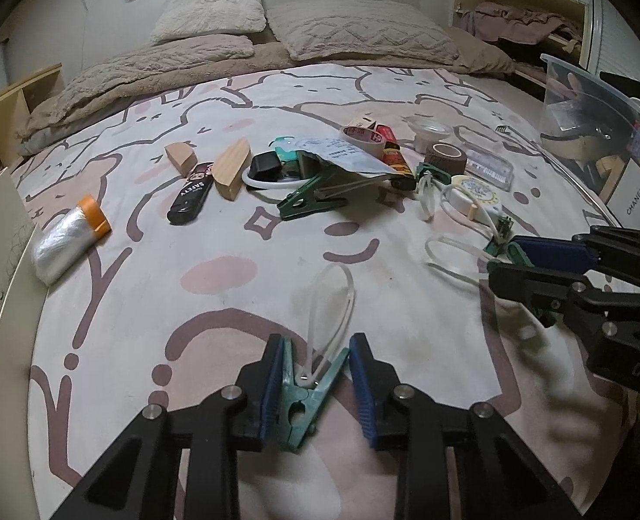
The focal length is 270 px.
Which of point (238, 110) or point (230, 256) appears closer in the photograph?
point (230, 256)

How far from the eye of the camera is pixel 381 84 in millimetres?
488

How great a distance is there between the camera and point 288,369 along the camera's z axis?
11.2cm

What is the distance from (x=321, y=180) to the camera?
186 mm

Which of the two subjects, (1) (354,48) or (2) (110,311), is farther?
(1) (354,48)

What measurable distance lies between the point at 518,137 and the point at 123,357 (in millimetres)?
590

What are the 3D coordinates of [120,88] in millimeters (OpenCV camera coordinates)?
(-548, -491, 470)

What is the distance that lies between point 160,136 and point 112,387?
0.379m

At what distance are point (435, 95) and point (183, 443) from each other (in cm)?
64.5

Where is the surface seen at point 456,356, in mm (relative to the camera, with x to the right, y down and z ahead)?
(69, 48, 116)

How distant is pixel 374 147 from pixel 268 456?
23.0cm

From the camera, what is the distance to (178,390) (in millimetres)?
106

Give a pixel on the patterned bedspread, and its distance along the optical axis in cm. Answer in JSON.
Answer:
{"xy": [153, 280], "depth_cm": 15.2}

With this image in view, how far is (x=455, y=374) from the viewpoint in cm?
11.0

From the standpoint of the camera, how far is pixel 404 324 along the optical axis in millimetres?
130

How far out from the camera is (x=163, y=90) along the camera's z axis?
0.536 metres

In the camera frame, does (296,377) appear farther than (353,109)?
No

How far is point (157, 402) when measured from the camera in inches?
3.92
